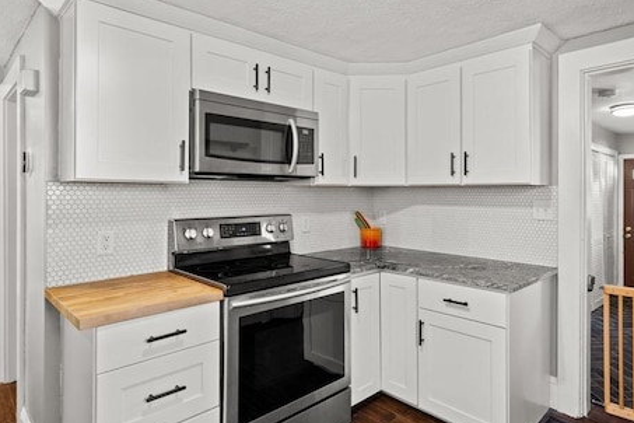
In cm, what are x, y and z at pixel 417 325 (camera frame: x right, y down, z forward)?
(60, 67, 247)

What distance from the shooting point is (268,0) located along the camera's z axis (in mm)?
2014

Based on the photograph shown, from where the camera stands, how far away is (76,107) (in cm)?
191

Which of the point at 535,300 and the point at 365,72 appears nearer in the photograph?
the point at 535,300

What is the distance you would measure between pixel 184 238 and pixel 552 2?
2.26 m

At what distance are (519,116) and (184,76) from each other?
5.97 feet

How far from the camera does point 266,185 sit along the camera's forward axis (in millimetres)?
2883

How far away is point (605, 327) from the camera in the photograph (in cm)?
244

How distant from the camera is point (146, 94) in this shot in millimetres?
2065

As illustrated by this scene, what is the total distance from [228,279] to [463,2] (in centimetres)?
173

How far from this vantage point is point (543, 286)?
2.35 meters

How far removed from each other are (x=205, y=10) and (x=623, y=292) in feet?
9.18

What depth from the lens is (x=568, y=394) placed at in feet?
7.86

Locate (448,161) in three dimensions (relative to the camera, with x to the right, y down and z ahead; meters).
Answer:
(0.85, -0.32, 2.64)

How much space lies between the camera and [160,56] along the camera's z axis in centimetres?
209

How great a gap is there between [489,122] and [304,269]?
54.4 inches

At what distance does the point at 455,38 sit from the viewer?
2.37 m

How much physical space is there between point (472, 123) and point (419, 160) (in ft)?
1.47

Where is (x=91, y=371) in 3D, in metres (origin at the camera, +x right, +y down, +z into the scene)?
(-0.80, 0.57, 1.67)

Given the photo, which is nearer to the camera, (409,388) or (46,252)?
(46,252)

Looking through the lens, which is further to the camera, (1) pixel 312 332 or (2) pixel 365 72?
(2) pixel 365 72
